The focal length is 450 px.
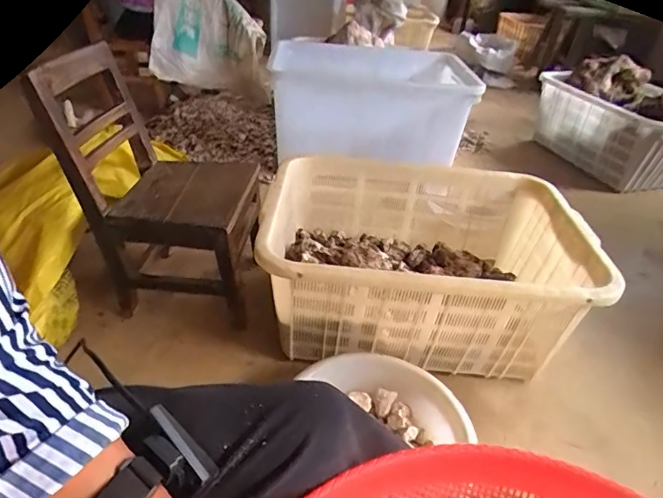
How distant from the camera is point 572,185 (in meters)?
1.608

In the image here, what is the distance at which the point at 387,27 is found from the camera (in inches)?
93.64

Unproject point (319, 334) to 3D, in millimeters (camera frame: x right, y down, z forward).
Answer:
(-23, 162, 863)

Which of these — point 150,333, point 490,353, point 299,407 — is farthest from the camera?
point 150,333

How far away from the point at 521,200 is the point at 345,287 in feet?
1.720

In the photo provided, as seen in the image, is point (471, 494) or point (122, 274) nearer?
point (471, 494)

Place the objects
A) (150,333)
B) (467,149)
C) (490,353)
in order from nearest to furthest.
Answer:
(490,353), (150,333), (467,149)

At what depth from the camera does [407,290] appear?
2.505ft

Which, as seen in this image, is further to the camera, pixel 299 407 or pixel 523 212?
pixel 523 212

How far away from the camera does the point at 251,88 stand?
5.933ft

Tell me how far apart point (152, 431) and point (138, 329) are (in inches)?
29.04

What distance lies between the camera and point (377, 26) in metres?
2.328

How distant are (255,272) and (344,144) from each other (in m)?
0.685

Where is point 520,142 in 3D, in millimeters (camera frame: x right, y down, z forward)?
(888, -501, 2135)

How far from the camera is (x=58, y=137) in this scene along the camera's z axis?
30.21 inches

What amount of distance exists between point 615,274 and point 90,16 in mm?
1789

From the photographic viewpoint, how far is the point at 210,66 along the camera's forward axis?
1801mm

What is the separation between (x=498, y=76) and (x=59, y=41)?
1.957m

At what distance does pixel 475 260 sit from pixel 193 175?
0.684 metres

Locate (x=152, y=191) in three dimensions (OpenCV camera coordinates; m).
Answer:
(-0.352, -0.112, 0.896)

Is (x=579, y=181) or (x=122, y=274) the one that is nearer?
(x=122, y=274)

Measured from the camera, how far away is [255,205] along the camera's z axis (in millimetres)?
1058

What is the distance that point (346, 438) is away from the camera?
0.397m
